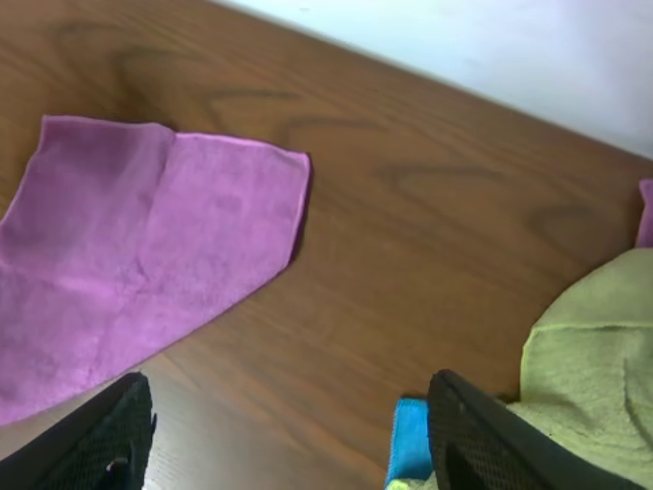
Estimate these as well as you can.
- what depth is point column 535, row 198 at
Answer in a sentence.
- Relative to the camera, point column 535, row 198 sits at a depth of 0.402 meters.
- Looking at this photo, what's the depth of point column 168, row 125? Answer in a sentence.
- The estimated depth of point column 168, row 125 from the camera is 0.428 meters.
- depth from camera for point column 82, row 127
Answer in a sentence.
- In this image, the depth of point column 82, row 127 is roughly 0.428 meters.
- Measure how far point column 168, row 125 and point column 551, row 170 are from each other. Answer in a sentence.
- From point column 168, row 125 to point column 551, row 170 it is 0.361 meters.
